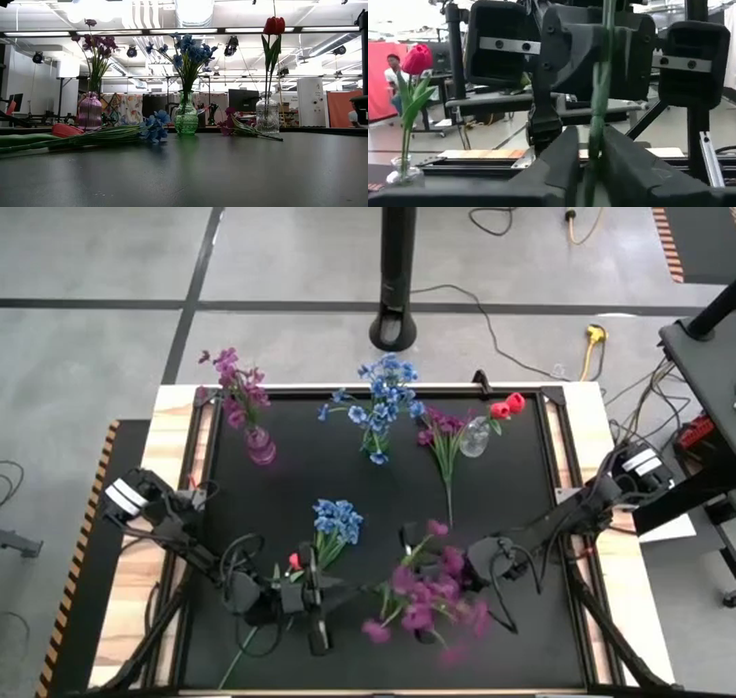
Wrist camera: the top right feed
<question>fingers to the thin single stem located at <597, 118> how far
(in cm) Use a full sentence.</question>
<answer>Distance from the claw tips to the thin single stem located at <597, 118> is estimated at 1.2 cm.</answer>
